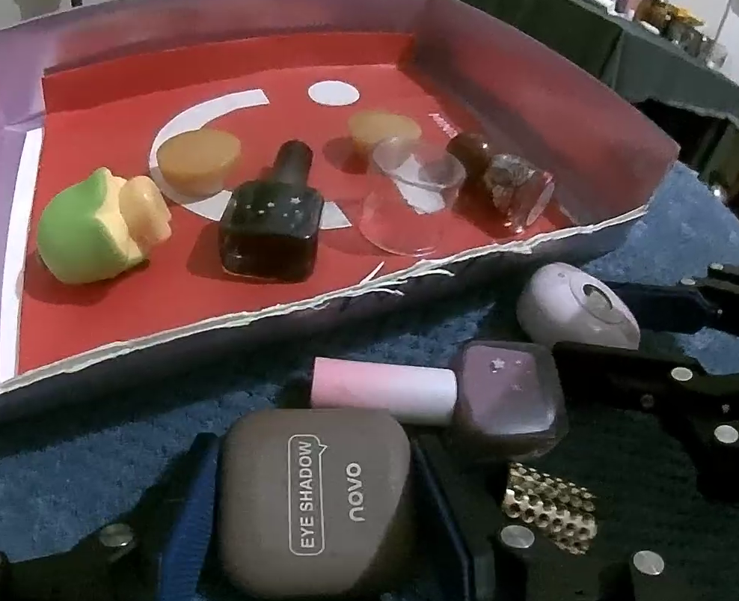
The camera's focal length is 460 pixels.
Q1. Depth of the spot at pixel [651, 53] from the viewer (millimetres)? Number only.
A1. 956

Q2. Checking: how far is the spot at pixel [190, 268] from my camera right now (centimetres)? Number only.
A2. 16.0

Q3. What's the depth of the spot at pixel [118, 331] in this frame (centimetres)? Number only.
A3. 13.6

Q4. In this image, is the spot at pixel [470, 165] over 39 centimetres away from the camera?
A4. no

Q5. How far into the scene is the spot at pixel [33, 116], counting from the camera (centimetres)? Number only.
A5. 21.7

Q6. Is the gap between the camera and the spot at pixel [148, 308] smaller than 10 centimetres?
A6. no

